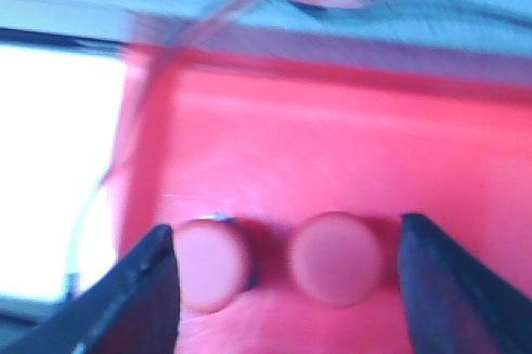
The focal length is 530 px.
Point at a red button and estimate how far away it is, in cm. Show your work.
Position in the image: (335, 252)
Opposite edges: (335, 212), (335, 306)
Span in the image = 306 − 212 = 94 px
Real span ≈ 3.7 cm
Distance = focal length × real span / span in the image = 530 × 3.7 / 94 = 20.9 cm
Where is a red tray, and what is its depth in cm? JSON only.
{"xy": [270, 141], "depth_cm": 30.3}
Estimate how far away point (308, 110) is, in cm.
30.6
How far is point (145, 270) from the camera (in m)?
0.092
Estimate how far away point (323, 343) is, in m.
0.281
